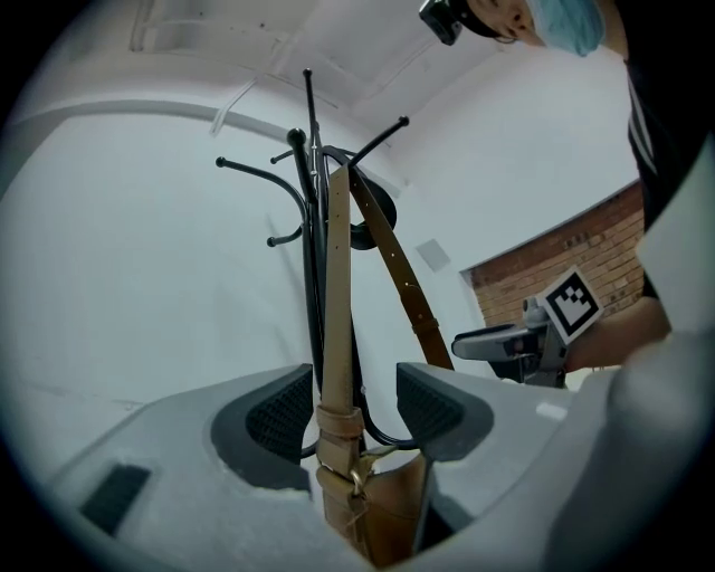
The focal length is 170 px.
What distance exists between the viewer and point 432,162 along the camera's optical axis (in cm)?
110.2

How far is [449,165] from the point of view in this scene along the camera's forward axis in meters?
1.005

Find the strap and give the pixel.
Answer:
[336,280]

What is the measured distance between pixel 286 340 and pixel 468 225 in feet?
3.825

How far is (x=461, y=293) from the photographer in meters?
0.927

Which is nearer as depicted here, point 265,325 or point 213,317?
point 213,317

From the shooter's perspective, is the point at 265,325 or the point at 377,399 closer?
the point at 265,325

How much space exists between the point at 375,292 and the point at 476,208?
2.900ft

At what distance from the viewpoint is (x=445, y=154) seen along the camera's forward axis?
1.026m

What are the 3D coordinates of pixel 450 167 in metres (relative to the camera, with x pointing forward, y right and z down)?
(1.002, 0.686, -0.870)

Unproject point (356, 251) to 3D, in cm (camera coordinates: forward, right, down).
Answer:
(69.6, -0.3, -13.8)

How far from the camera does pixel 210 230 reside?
36.0cm

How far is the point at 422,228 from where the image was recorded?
3.806 feet

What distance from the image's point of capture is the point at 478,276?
100.8 centimetres

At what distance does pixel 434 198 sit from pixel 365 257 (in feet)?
2.755

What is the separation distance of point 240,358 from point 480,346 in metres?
0.463

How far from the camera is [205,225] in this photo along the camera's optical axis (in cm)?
35.2

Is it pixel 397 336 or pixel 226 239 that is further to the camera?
pixel 397 336
